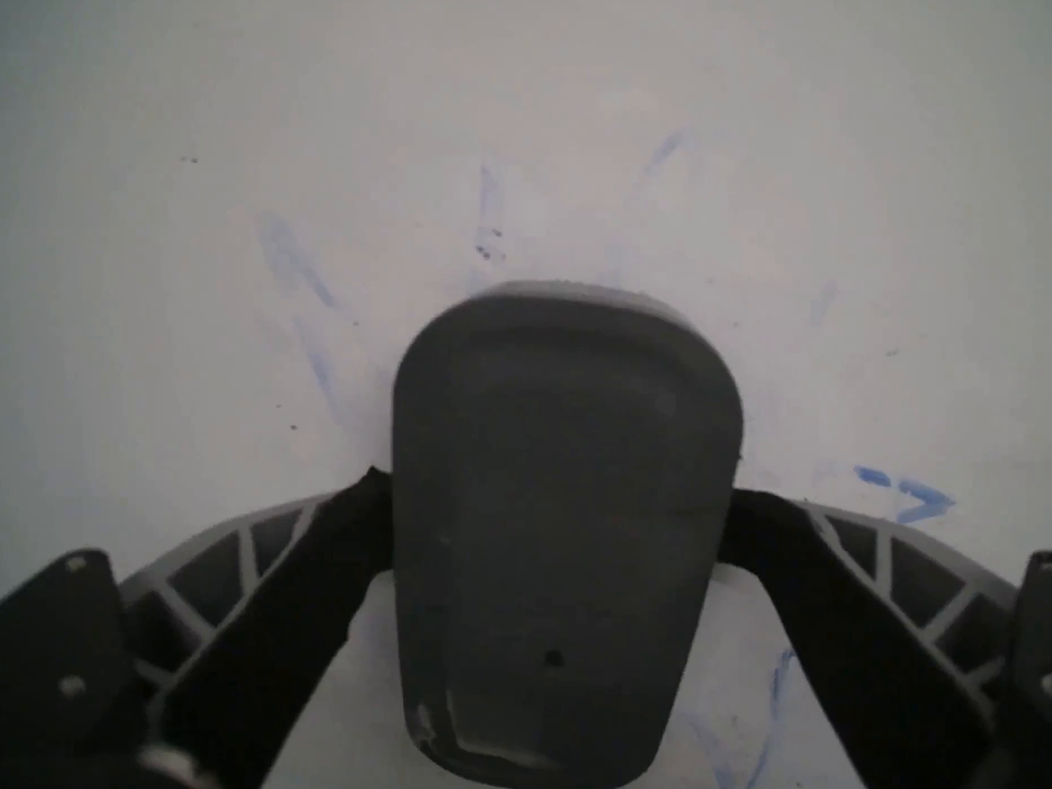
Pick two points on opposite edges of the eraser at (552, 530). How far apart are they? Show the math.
Real size ~ 5.8 cm
Endpoints: (393, 500), (714, 561)
Size in pixels = sqrt((714 - 393)**2 + (561 - 500)**2) = 327 px
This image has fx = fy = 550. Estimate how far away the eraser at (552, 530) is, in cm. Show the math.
Distance = focal length * real size / size in pixels = 550 * 5.8 / 327 = 9.8 cm
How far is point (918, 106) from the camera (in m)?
0.09
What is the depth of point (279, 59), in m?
0.09
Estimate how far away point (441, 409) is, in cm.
8.7
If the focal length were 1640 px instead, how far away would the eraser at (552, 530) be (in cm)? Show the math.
Distance = focal length * real size / size in pixels = 1640 * 5.8 / 327 = 29.1 cm
